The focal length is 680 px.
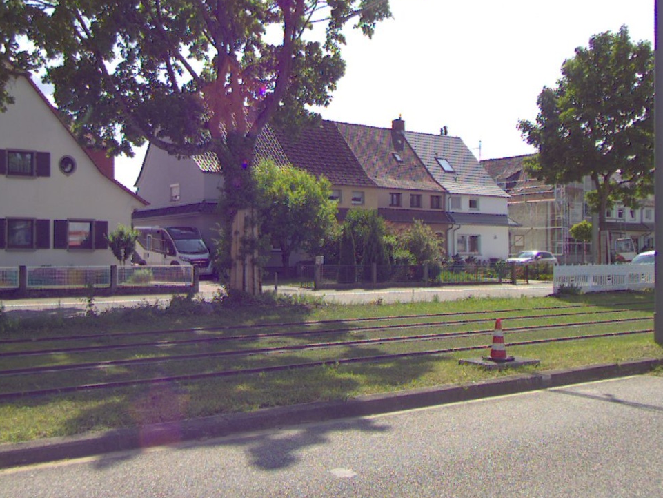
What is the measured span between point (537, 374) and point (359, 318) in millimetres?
6613

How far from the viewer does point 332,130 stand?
156ft

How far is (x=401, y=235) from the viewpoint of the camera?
34.3 meters

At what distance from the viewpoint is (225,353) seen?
970 cm

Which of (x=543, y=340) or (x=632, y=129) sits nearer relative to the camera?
(x=543, y=340)

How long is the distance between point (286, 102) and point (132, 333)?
30.9 feet

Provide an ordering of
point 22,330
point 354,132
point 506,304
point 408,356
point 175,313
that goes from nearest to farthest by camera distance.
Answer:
point 408,356
point 22,330
point 175,313
point 506,304
point 354,132

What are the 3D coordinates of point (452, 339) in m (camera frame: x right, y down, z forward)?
(1.99, 1.47, 11.96)

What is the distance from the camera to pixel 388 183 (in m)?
45.9

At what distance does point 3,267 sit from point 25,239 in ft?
7.18

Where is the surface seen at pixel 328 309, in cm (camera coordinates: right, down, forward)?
(-10, 139, 1640)

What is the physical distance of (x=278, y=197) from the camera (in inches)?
1346

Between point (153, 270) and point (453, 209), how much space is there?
97.1 ft

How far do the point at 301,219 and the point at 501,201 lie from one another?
22599mm

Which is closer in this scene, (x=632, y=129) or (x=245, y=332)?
(x=245, y=332)

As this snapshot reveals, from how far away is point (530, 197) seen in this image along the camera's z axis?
5770 cm

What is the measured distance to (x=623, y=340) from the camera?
11.6m

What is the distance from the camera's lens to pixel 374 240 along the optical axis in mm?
31548

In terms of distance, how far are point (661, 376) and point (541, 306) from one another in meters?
9.86

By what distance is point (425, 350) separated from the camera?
10350 mm

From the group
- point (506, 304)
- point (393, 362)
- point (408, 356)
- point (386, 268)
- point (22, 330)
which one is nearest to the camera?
point (393, 362)

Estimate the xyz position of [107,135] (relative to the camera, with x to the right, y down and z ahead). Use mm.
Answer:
(-7396, -3629, 21579)

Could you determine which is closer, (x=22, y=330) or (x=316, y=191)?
(x=22, y=330)
